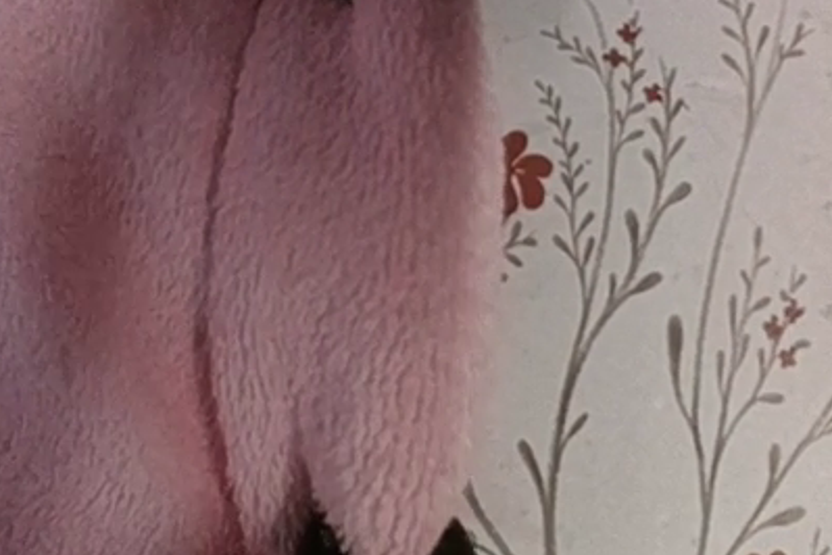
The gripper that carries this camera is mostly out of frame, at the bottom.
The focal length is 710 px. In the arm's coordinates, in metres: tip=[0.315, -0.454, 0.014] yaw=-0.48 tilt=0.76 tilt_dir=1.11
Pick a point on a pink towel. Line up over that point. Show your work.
Pink towel: pixel (109, 213)
Where the gripper would land: (386, 542)
Offset right in the picture ≈ -0.047 m
Offset up in the picture ≈ 0.051 m
Picture right, in the arm's axes = (cos(yaw), sin(yaw)) = (cos(-0.48), sin(-0.48)) = (0.887, -0.462)
Picture up, in the arm's axes = (-sin(yaw), cos(yaw)) = (0.462, 0.887)
Move = offset right × picture right + offset up × picture up = -0.047 × (0.887, -0.462) + 0.051 × (0.462, 0.887) = (-0.018, 0.067) m
New position = tip + move = (0.315, -0.454) + (-0.018, 0.067) = (0.297, -0.387) m
Length of the move = √((-0.018)² + 0.067²) = 0.069 m
Lined up before moving (within 0.02 m)? 0.069 ≥ 0.02, so no
